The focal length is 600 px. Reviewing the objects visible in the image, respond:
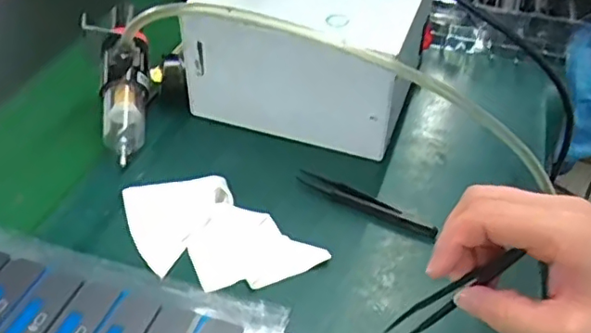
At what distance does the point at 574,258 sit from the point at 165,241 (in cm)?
26.7

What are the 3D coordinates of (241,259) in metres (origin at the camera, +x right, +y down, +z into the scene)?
(-0.036, 0.062, 0.402)

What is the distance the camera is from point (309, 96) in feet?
1.527

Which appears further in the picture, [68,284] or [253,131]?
[253,131]

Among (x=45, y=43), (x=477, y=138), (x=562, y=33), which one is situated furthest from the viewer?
(x=45, y=43)

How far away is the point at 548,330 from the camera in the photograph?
26.0cm

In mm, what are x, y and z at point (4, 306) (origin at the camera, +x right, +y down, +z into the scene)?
(-169, 82, 356)

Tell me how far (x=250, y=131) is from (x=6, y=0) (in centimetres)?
47.3

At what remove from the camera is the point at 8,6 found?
2.606ft

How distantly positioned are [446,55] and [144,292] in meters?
0.400

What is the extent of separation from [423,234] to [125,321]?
0.670 ft

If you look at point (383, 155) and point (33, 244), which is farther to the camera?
point (383, 155)

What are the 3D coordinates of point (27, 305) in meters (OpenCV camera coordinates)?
(-0.155, 0.081, 0.354)

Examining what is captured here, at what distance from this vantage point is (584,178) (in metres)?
1.502

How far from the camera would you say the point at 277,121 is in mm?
495

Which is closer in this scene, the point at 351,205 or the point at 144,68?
the point at 351,205

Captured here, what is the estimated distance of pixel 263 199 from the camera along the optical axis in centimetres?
44.1

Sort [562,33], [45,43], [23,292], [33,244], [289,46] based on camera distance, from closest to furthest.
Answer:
[23,292] → [33,244] → [289,46] → [562,33] → [45,43]

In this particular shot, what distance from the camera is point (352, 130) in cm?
47.2

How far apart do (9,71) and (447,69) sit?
21.80 inches

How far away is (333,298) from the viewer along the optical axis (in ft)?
1.256

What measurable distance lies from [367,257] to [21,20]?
63.5 cm

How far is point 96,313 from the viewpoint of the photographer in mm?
352
